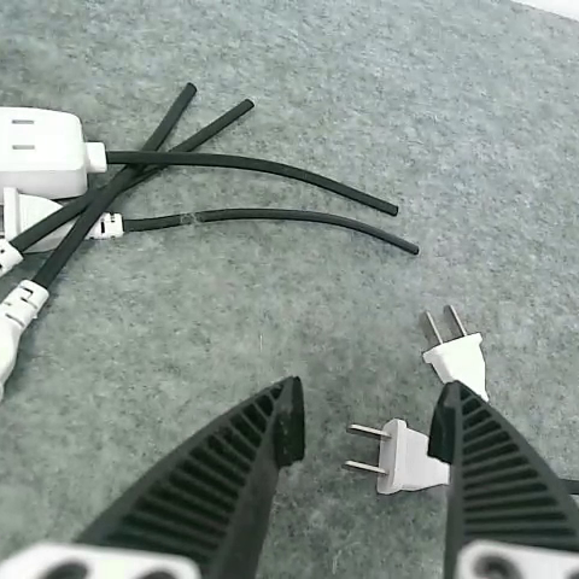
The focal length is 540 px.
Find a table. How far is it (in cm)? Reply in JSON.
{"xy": [577, 181], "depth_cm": 33.8}
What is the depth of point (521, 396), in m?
0.234
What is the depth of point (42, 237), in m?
0.186
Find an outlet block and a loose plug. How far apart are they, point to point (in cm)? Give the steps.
Outlet block: at (11, 150), depth ~ 18.8 cm
Loose plug: at (404, 456), depth ~ 18.7 cm
Gap across the image ~ 17.2 cm
Depth gap = 18.8 - 18.7 = 0.1 cm
Straight-line distance = sqrt(gap across the image**2 + depth gap**2) = sqrt(17.2**2 + 0.1**2) = 17.2 cm
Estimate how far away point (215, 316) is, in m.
0.204
